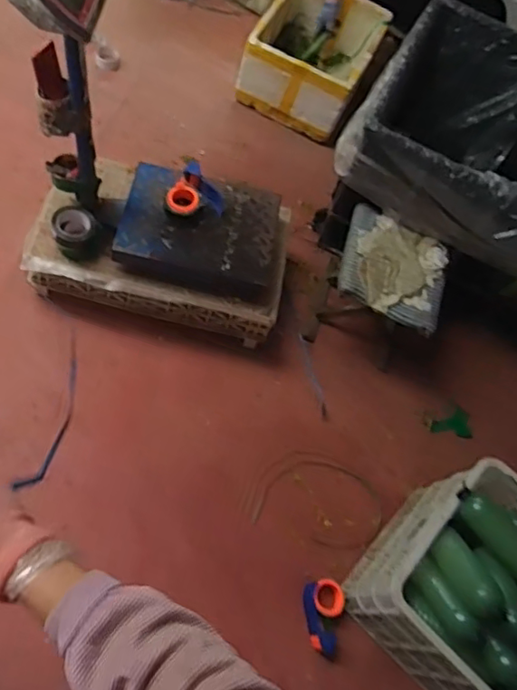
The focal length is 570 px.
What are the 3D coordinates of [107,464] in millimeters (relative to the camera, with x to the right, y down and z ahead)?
(-391, 309, 1451)

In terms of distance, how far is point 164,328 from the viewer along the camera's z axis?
158.6 centimetres

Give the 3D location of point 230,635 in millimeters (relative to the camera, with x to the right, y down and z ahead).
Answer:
(-72, 698, 1400)

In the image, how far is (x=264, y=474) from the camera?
1.537 meters

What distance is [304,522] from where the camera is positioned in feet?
4.970

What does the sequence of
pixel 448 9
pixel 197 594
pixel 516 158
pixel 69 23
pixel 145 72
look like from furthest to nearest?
1. pixel 145 72
2. pixel 516 158
3. pixel 448 9
4. pixel 197 594
5. pixel 69 23

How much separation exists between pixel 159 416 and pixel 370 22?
1.517m

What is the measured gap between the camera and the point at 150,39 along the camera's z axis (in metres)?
2.114

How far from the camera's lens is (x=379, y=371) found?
1.781 meters

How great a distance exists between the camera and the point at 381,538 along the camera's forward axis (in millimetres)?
1526

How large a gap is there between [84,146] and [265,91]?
84.5cm

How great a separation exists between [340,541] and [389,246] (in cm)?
76.9

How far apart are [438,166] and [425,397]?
66.6cm

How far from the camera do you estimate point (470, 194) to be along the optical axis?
139.7cm

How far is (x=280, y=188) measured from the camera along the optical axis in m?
1.884

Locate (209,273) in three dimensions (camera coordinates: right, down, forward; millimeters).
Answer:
(-126, -182, 1438)

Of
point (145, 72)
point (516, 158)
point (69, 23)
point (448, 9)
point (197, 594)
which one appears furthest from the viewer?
point (145, 72)

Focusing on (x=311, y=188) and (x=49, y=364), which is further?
(x=311, y=188)

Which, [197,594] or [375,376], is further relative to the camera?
[375,376]

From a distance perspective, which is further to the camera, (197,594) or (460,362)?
(460,362)

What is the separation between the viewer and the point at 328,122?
1947 mm

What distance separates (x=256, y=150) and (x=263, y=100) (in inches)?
7.16

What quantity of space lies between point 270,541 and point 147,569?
0.319m
